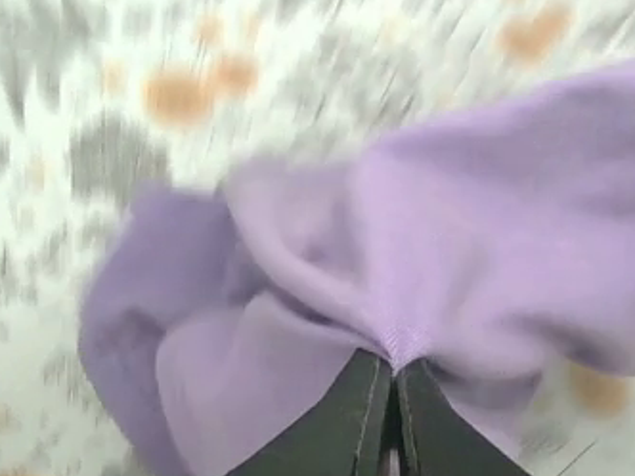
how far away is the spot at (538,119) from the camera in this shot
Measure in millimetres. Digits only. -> 206
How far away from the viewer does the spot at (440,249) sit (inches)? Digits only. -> 7.1
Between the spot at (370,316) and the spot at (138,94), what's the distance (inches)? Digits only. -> 13.0
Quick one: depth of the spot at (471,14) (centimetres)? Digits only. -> 52.7
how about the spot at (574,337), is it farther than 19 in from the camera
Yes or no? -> no
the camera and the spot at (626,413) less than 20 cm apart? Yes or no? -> no
